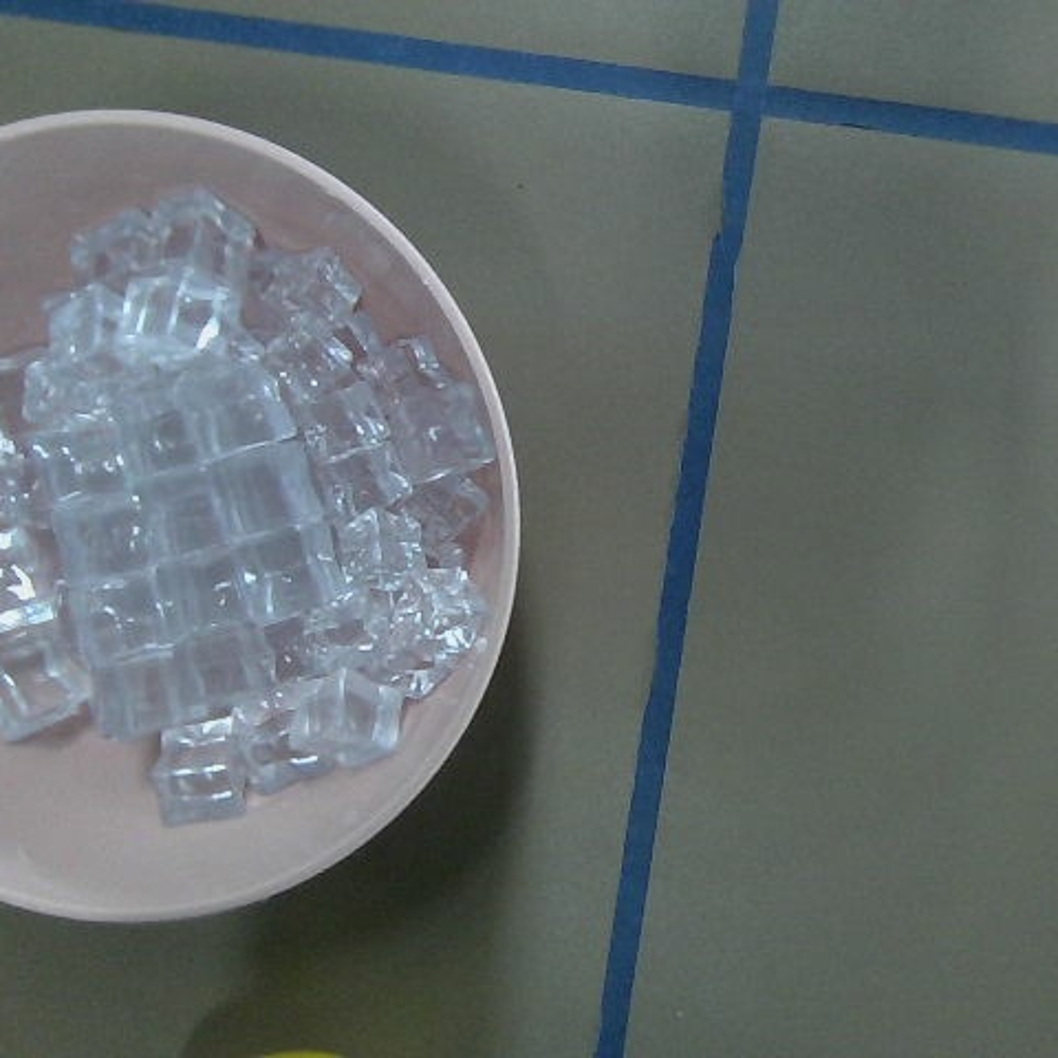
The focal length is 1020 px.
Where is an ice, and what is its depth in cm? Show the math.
Pixel: (199, 772)
Edge pixels: (188, 726), (207, 821)
Size in the image = √((207 - 188)² + (821 - 726)²) = 97 px
Physical size ≈ 2.9 cm
Depth = focal length × physical size / size in the image = 1020 × 2.9 / 97 = 30.5 cm
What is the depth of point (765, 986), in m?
0.351
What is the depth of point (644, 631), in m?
0.347
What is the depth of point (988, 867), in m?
0.348
